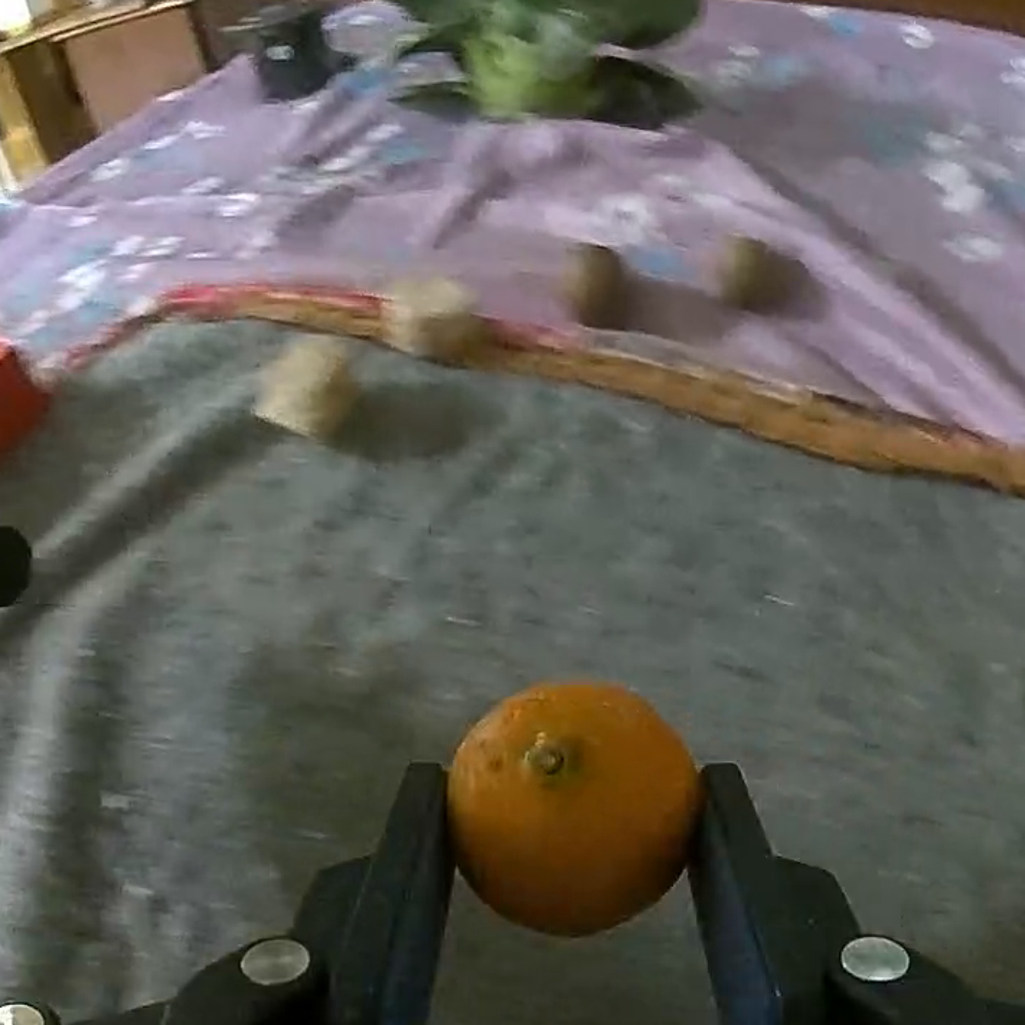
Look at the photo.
For my lab report, what is the width of the orange at x=574, y=795?
[A] 7.4 centimeters
[B] 3.1 centimeters
[C] 11.4 centimeters
[D] 4.8 centimeters
Answer:
B
